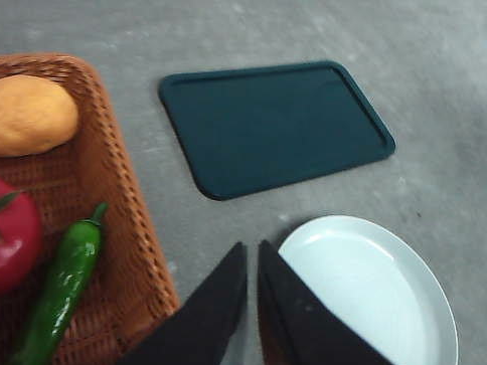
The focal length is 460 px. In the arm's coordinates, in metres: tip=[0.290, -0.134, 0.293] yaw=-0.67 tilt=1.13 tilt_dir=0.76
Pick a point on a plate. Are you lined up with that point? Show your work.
Plate: pixel (375, 297)
Where the gripper would land if lowered vertically: below the picture
Error right in the picture ≈ 0.198 m
Error up in the picture ≈ 0.130 m
Picture right, in the arm's axes = (cos(yaw), sin(yaw)) = (cos(-0.67), sin(-0.67)) = (0.784, -0.621)
Picture up, in the arm's axes = (-sin(yaw), cos(yaw)) = (0.621, 0.784)
Move = error right * picture right + error up * picture up = 0.198 * (0.784, -0.621) + 0.130 * (0.621, 0.784) = (0.236, -0.021) m
Goal = tip + move = (0.290, -0.134) + (0.236, -0.021) = (0.526, -0.155) m
Length of the move = sqrt(0.236^2 + (-0.021)^2) = 0.237 m
Lined up (within 0.02 m)? 0.237 >= 0.02, so no
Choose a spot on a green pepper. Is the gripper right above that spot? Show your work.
Green pepper: pixel (59, 291)
Where the gripper would land if lowered vertically: below the picture
Error right in the picture ≈ -0.075 m
Error up in the picture ≈ 0.082 m
Picture right, in the arm's axes = (cos(yaw), sin(yaw)) = (cos(-0.67), sin(-0.67)) = (0.784, -0.621)
Picture up, in the arm's axes = (-sin(yaw), cos(yaw)) = (0.621, 0.784)
Move = error right * picture right + error up * picture up = -0.075 * (0.784, -0.621) + 0.082 * (0.621, 0.784) = (-0.008, 0.111) m
Goal = tip + move = (0.290, -0.134) + (-0.008, 0.111) = (0.282, -0.023) m
Length of the move = sqrt((-0.008)^2 + 0.111^2) = 0.111 m
Lined up (within 0.02 m)? 0.111 >= 0.02, so no
